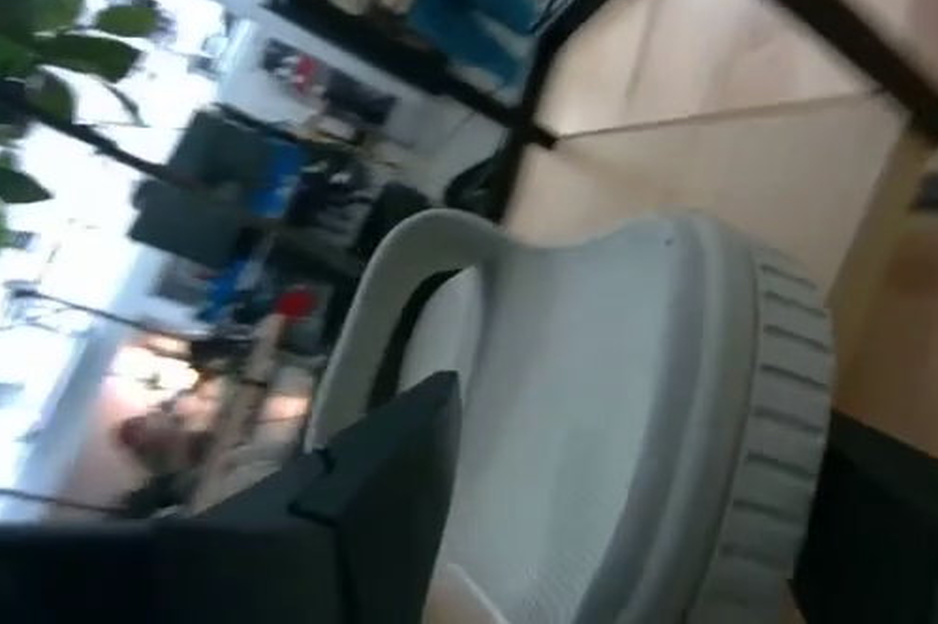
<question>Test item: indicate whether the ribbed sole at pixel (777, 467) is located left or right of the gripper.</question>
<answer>right</answer>
